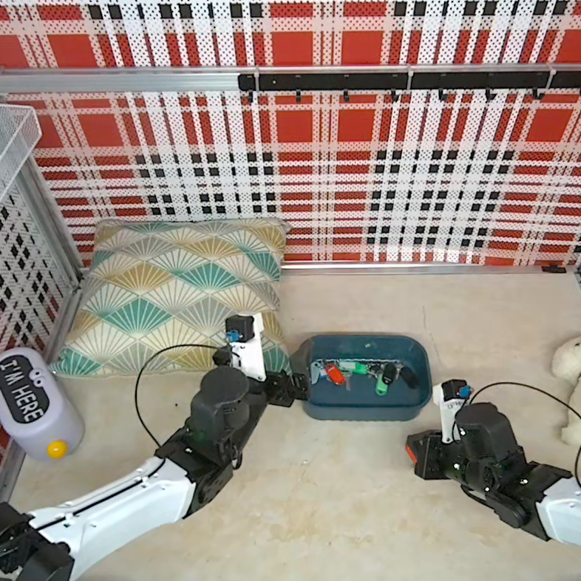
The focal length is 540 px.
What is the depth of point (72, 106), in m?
0.971
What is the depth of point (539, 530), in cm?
62.7
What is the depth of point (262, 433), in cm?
97.4
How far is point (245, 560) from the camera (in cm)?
83.9
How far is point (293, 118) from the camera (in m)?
1.005
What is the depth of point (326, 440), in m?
0.969
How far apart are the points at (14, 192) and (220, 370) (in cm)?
68.8
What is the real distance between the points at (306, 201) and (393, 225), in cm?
20.9
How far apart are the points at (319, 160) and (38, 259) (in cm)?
63.0
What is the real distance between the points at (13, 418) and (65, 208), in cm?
49.0
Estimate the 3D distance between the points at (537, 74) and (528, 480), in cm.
66.4
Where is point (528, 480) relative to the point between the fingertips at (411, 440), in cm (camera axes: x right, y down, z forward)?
9.8, -0.4, -23.6
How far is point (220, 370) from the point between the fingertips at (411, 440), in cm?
39.1
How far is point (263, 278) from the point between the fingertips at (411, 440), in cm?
42.5
